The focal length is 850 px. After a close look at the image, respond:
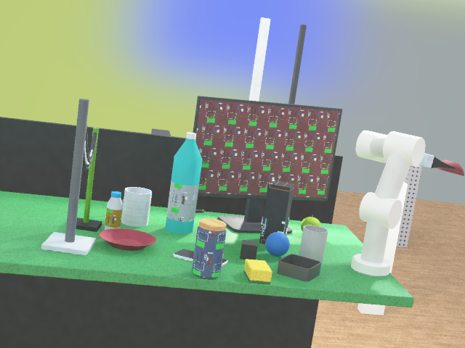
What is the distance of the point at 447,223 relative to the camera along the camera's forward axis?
677.8cm

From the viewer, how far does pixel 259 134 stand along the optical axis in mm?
2784

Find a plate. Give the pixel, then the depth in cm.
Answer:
(127,238), 250.2 cm

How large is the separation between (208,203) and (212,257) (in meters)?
0.93

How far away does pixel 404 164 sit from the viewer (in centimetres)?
249.6

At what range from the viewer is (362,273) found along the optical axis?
8.181 ft

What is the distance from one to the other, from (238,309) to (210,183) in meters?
0.73

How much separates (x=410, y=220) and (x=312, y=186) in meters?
3.09

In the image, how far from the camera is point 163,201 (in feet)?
10.34

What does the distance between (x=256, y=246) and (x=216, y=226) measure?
26.6 cm

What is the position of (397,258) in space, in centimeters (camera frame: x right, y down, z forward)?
(108.3, 55.4, 558.7)

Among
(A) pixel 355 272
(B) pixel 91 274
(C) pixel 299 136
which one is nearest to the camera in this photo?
(B) pixel 91 274

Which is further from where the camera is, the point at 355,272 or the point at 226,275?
the point at 355,272

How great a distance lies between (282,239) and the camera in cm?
252.0

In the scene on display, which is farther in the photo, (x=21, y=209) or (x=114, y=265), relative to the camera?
(x=21, y=209)

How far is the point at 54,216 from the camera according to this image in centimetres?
264.5

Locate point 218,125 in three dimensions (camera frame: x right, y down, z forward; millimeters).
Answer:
(-45, -154, 2720)

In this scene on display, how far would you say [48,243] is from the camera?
232.0 cm

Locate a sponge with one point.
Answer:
(257, 271)
